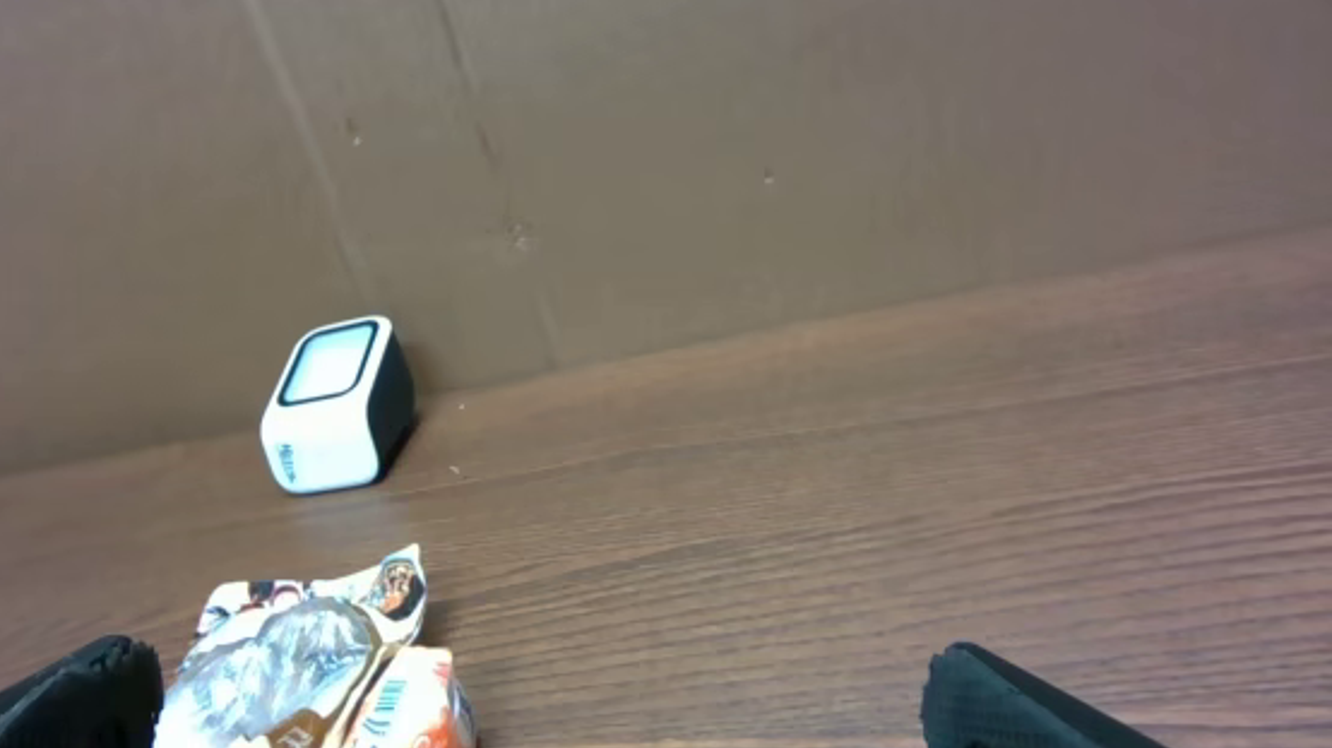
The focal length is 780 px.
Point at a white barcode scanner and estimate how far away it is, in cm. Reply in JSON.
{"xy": [335, 429], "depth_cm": 55.6}
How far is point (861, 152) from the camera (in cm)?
54.5
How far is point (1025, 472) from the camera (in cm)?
38.2
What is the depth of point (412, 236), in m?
0.637
